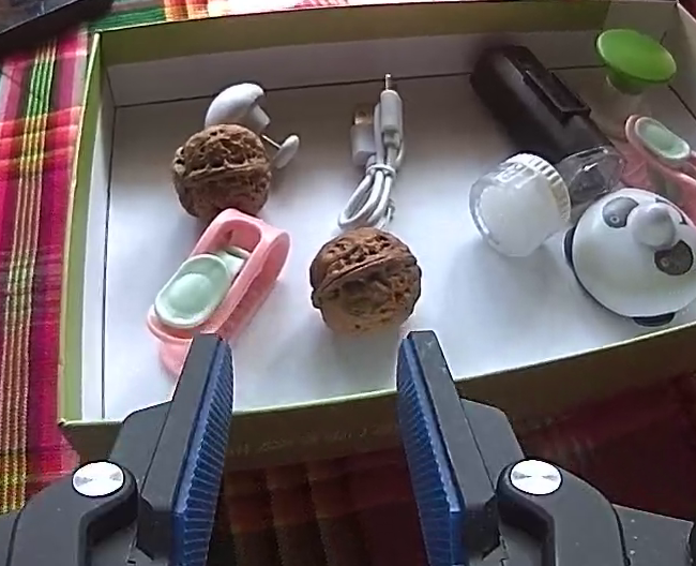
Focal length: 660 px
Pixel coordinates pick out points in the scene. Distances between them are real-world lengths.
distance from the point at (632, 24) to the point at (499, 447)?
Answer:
Approximately 22.7 cm.
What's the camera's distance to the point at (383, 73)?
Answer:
The camera is 24.6 cm from the point at (383, 73).
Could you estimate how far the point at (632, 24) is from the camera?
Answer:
Its depth is about 24.8 cm.
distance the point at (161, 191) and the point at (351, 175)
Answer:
Looks like 6.3 cm.
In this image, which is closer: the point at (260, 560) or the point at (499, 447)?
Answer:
The point at (499, 447), it seems.
